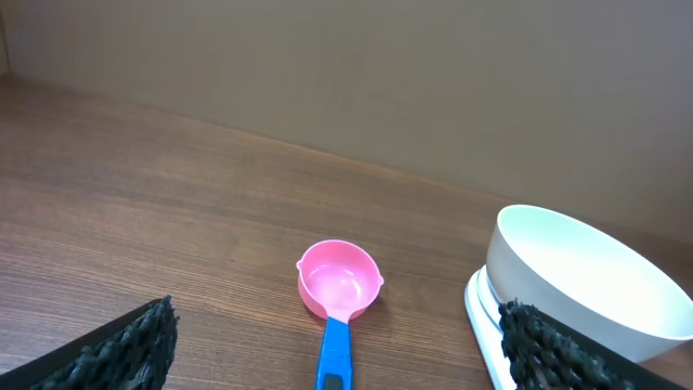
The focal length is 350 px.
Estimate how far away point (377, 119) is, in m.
0.595
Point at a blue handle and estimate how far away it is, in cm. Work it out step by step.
Pixel: (336, 351)
Endpoints: (321, 353), (350, 353)
Size in pixels = 350 − 321 = 29 px
Real size ≈ 2.1 cm
Depth = focal length × real size ÷ size in pixels = 350 × 2.1 ÷ 29 = 25.3 cm
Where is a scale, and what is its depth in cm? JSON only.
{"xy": [482, 302], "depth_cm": 33.5}
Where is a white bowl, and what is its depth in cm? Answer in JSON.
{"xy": [561, 267], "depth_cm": 38.2}
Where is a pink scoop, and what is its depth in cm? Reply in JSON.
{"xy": [340, 280], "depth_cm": 33.4}
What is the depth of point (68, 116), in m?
0.493
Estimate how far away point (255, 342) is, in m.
0.270
